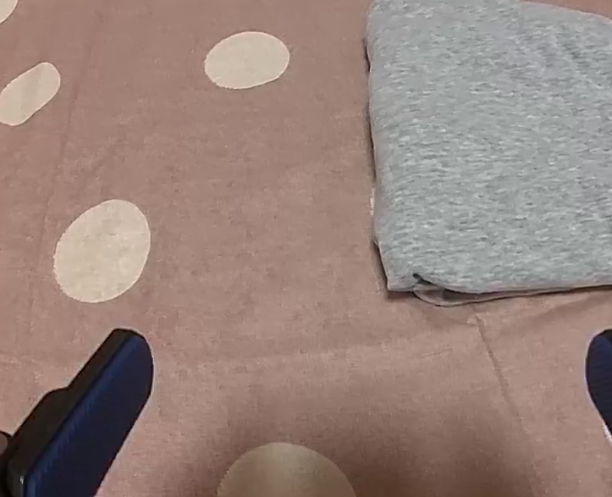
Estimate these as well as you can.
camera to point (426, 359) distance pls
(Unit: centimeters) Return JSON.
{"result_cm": 25.3}

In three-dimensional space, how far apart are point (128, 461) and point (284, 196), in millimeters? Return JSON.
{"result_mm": 177}

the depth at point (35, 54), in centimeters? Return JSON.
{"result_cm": 41.1}

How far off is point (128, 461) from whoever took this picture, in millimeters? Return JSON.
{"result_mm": 234}

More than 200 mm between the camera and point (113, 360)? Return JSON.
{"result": false}

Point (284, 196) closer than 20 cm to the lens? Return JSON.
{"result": false}

